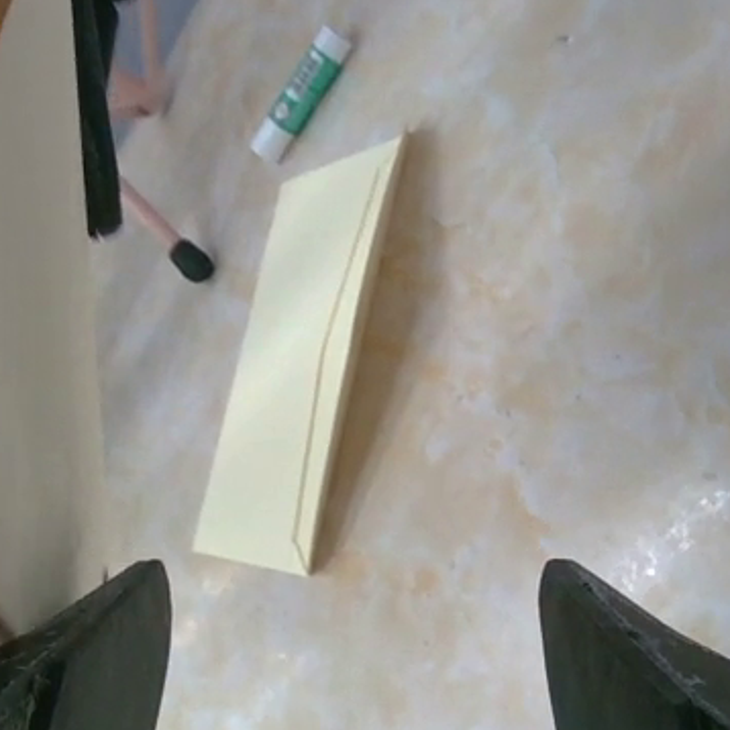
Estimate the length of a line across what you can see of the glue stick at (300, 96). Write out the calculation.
Actual size ≈ 8.1 cm
Endpoints: (261, 157), (340, 36)
Size in the image = sqrt((340 - 261)^2 + (157 - 36)^2) = 145 px
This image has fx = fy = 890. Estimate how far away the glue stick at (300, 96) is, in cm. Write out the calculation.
Distance from the camera = focal length * actual size / size in the image = 890 * 8.1 / 145 = 49.7 cm
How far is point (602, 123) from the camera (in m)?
0.335
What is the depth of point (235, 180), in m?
0.571
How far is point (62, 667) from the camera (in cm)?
9.7
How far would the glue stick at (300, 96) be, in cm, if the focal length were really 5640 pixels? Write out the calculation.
Distance from the camera = focal length * actual size / size in the image = 5640 * 8.1 / 145 = 315.1 cm
